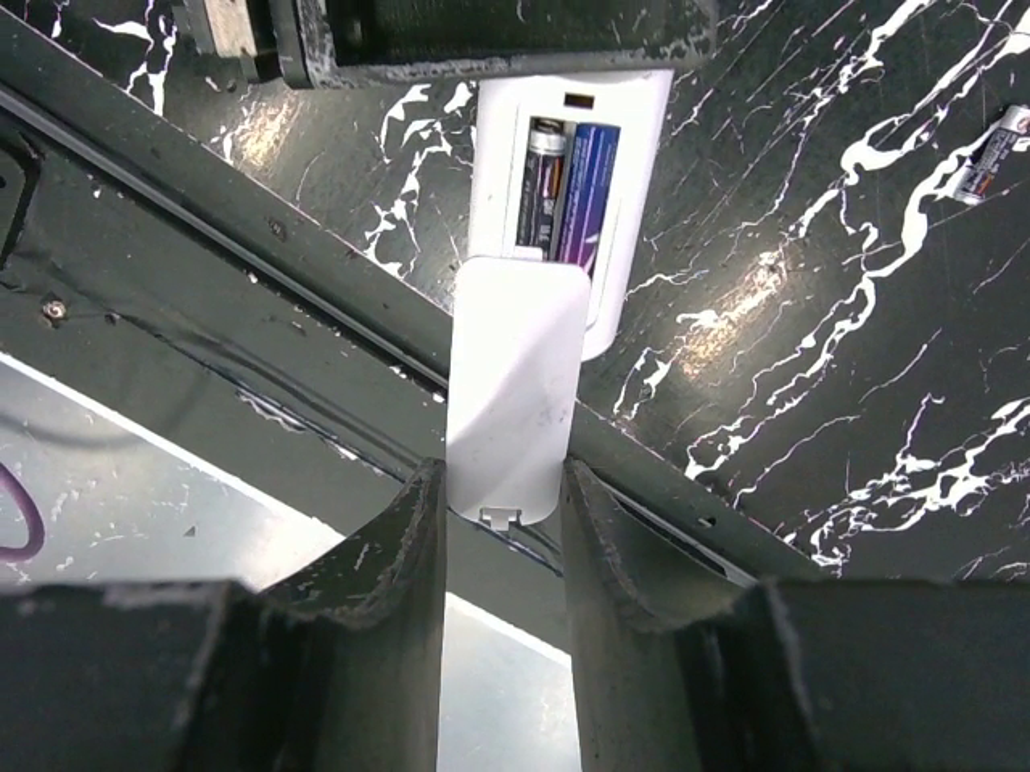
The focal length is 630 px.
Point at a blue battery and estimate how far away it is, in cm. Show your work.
Position in the image: (596, 143)
Endpoints: (566, 193), (607, 200)
Size in pixels = √((607 − 566)² + (200 − 193)²) = 42 px
Real size ≈ 1.0 cm
Distance from the camera = focal length × real size / size in pixels = 630 × 1.0 / 42 = 15.0 cm
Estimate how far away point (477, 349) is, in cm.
13.4
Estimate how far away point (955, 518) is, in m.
0.386
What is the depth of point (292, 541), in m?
0.401
